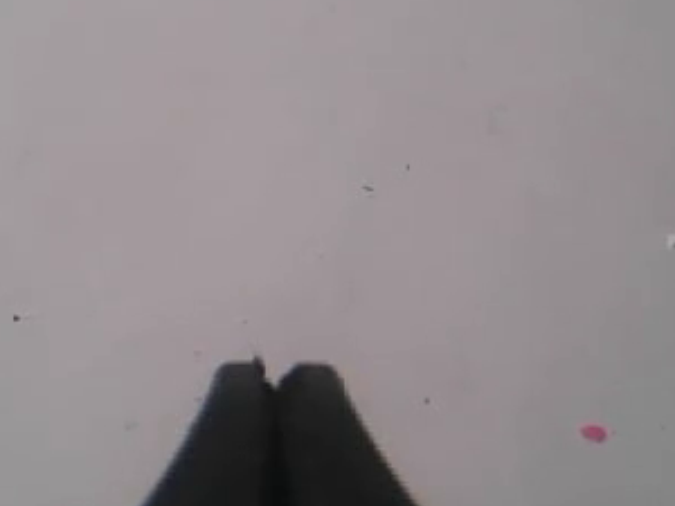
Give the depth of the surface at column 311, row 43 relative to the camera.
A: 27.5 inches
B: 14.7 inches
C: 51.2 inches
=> B
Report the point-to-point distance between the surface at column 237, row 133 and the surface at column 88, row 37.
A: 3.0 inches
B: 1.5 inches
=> A
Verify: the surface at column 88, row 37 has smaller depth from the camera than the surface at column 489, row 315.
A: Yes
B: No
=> B
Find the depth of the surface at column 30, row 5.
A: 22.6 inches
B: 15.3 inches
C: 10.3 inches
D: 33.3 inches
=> B
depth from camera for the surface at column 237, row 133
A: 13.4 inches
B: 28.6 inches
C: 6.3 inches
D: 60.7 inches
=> A
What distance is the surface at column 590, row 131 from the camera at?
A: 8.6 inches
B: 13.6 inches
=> B
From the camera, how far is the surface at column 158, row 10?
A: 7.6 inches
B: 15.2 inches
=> B
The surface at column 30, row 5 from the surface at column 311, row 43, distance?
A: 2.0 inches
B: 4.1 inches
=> B
